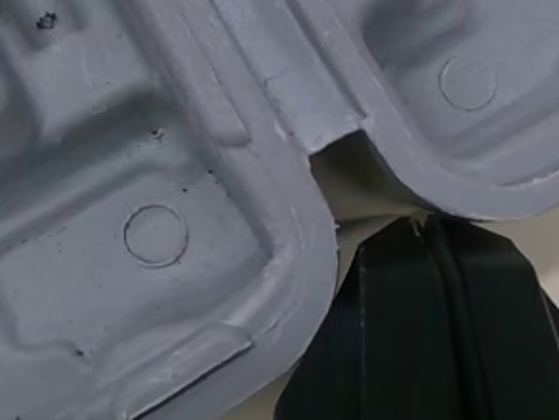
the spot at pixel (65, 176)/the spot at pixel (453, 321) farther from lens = spot at pixel (65, 176)
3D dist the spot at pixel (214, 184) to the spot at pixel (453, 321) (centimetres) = 4
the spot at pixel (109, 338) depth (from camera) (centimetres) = 9
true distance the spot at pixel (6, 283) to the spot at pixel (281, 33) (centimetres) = 5
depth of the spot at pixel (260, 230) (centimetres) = 8
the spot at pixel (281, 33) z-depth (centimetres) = 8
